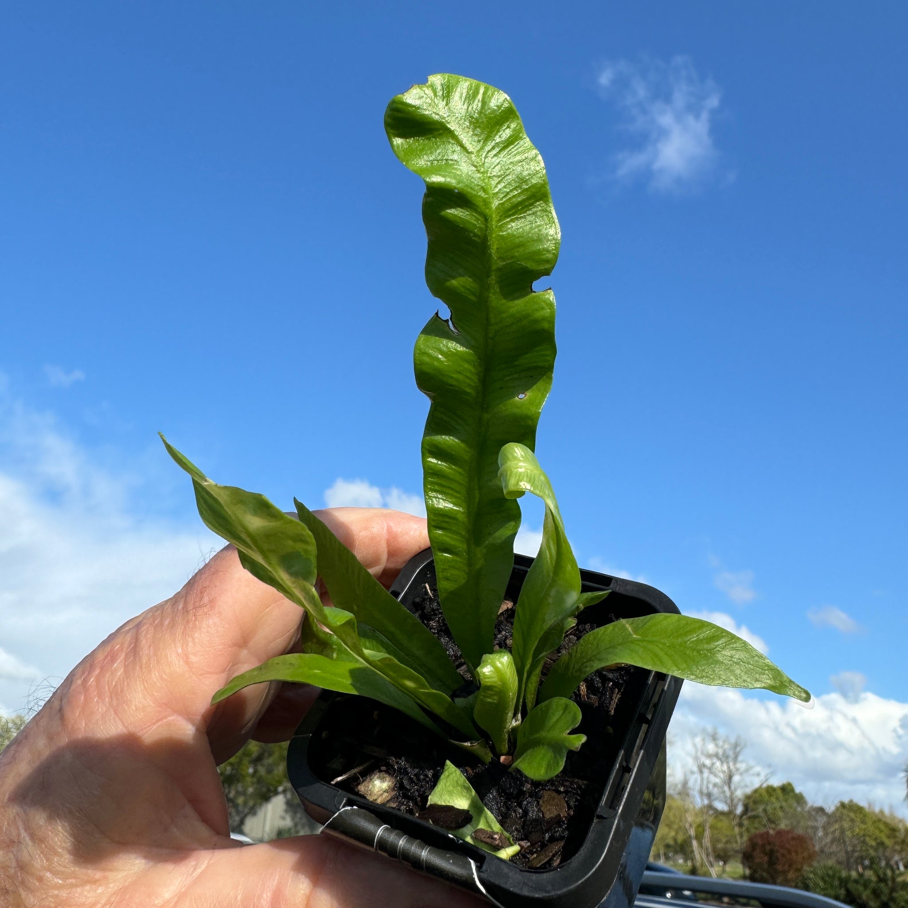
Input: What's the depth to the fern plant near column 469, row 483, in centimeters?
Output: Close to 25.5 centimeters.
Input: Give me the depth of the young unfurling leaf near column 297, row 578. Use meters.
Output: Roughly 0.208 meters.
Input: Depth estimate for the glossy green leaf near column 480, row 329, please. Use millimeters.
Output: Depth: 247 millimeters.
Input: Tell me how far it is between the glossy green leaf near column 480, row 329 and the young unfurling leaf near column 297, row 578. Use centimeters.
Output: Approximately 7.4 centimeters.
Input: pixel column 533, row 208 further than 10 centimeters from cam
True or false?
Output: true
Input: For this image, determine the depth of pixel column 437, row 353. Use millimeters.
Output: 247 millimeters from the camera.
